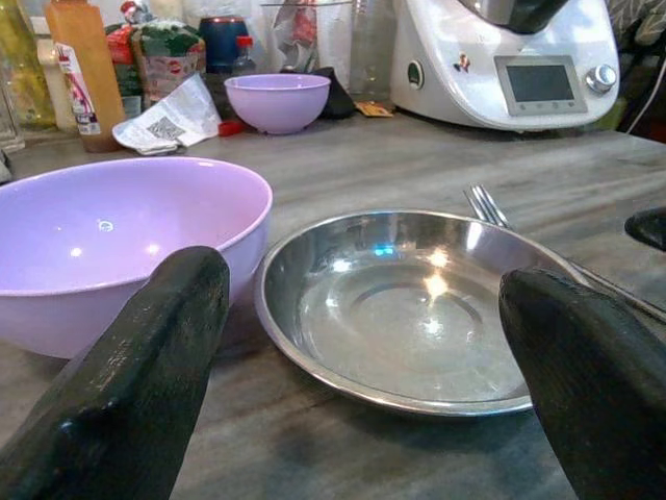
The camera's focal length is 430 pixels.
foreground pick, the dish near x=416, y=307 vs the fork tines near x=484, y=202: The dish.
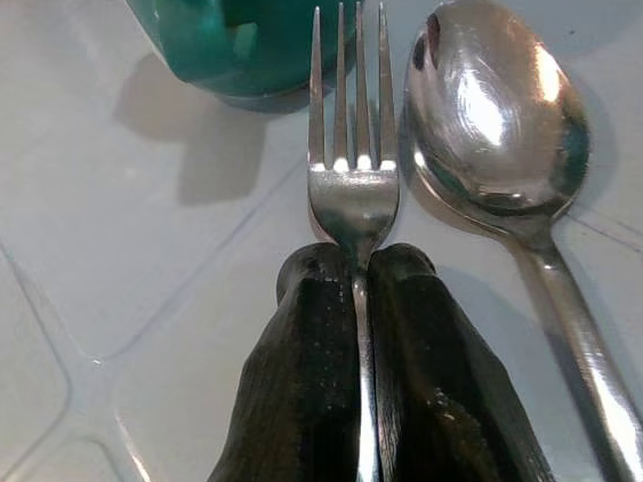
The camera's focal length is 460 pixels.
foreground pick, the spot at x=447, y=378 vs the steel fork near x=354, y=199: The spot at x=447, y=378.
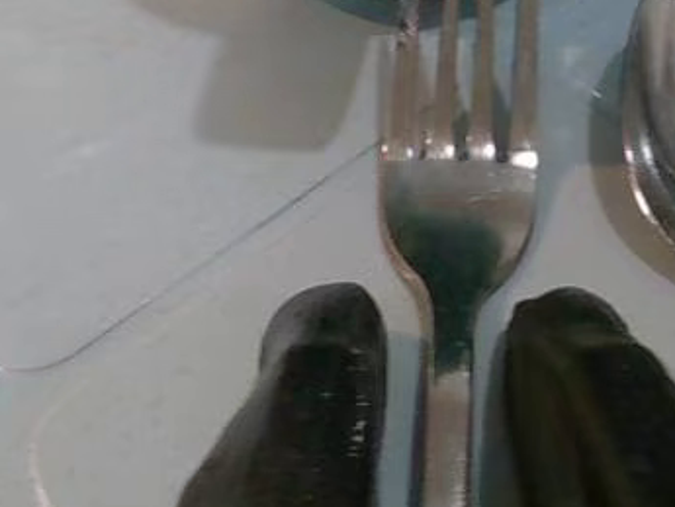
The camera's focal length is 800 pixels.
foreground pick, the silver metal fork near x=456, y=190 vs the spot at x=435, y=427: The spot at x=435, y=427.
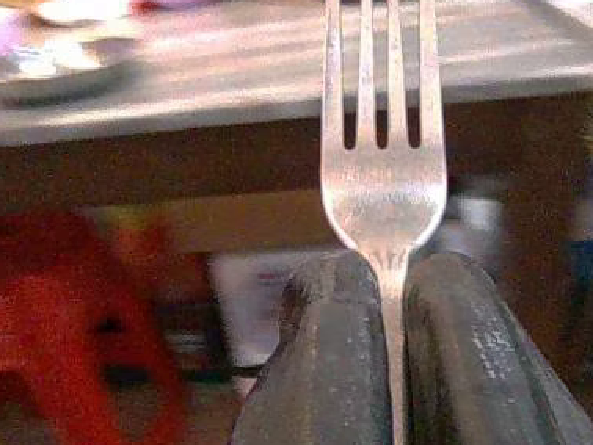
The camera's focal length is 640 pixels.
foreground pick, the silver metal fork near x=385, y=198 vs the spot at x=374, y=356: The spot at x=374, y=356.
